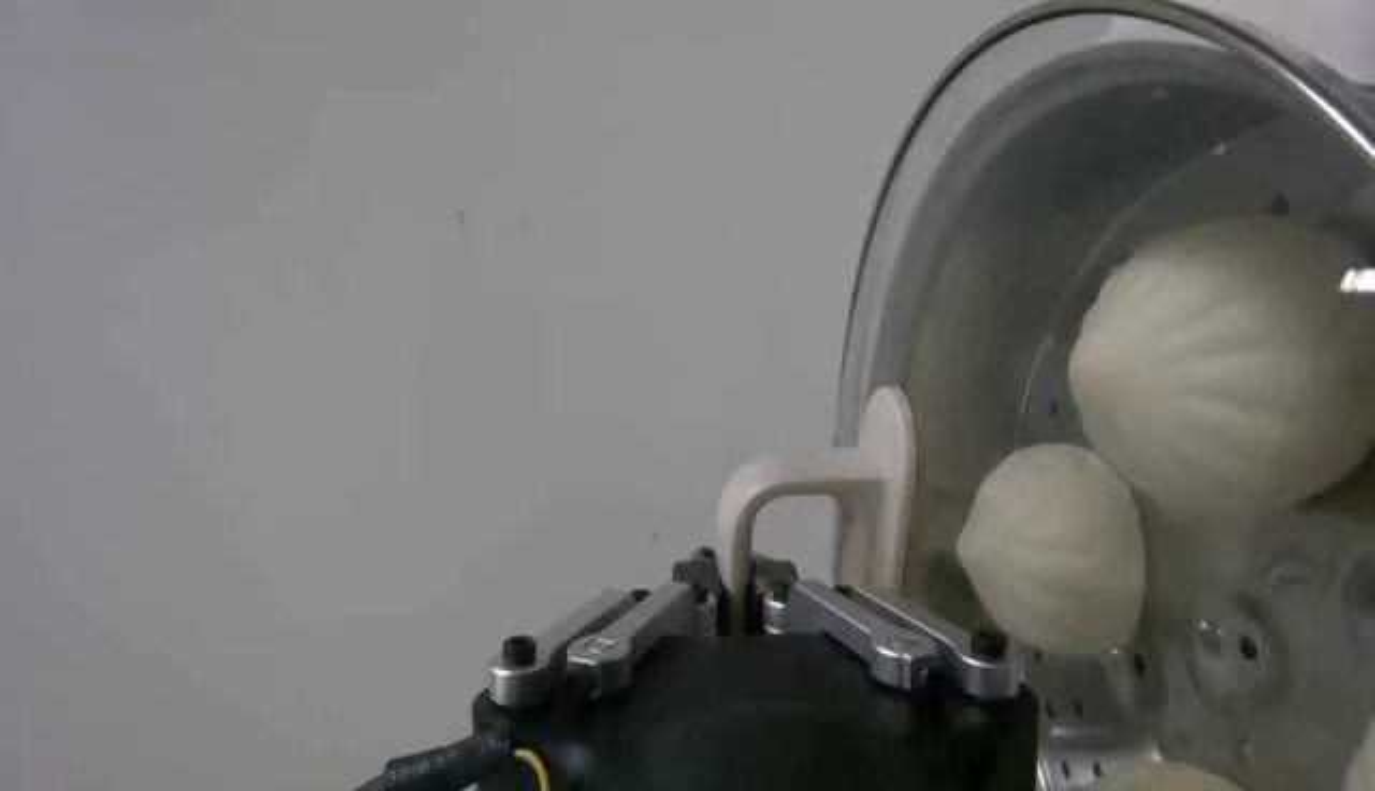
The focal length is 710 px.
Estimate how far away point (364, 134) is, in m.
0.486
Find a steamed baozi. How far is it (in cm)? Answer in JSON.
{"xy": [1047, 547], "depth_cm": 24.0}
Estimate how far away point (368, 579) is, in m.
0.527
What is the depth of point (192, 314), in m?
0.501
